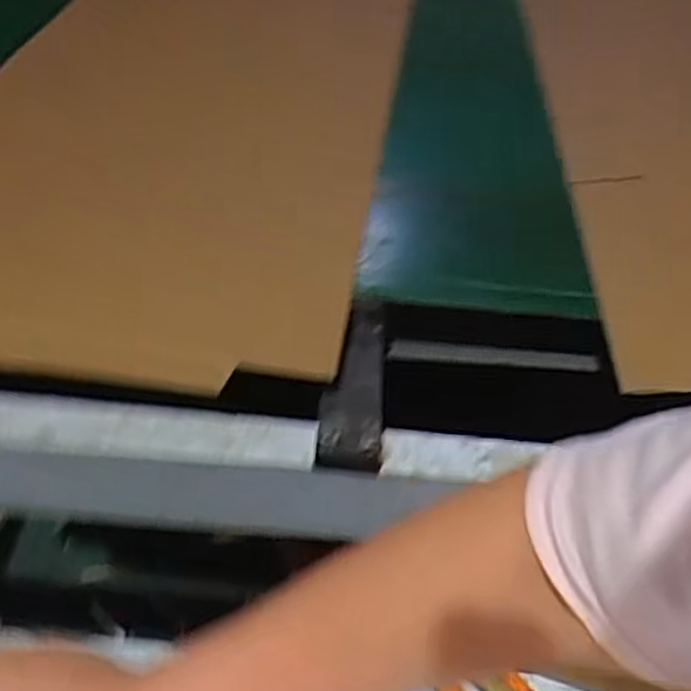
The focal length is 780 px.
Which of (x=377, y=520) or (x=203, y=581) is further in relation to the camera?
(x=203, y=581)

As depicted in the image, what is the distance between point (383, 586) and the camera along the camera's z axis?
31.9 cm

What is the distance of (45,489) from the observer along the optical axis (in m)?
0.747

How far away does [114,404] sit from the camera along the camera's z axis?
2.417 feet

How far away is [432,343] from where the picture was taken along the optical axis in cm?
90.1

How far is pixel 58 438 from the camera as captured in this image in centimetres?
71.2

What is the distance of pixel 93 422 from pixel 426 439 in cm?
31.3

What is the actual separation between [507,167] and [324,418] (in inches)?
32.44

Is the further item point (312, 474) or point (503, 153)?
point (503, 153)

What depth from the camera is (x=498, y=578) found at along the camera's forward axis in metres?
0.310

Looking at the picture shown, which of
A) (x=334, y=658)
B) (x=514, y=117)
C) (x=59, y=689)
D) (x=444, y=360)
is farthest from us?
(x=514, y=117)

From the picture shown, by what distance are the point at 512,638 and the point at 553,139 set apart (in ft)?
3.803

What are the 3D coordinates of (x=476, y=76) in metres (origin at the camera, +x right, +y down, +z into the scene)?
(0.188, -0.383, 1.136)

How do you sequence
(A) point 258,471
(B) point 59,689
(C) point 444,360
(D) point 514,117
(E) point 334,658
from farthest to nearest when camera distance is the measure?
(D) point 514,117, (C) point 444,360, (A) point 258,471, (B) point 59,689, (E) point 334,658

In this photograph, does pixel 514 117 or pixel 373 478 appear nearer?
pixel 373 478

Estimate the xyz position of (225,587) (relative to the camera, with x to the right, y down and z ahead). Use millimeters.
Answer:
(-214, 434, 1377)

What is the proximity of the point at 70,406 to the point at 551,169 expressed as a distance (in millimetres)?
993

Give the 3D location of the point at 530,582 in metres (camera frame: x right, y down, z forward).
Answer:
(0.075, 0.095, 0.307)

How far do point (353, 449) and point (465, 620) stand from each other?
0.404 m

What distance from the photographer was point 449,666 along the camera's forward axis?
1.019 feet

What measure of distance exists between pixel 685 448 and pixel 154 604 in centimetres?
126.8

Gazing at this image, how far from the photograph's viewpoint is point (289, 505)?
744 millimetres

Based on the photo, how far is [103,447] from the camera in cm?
71.0
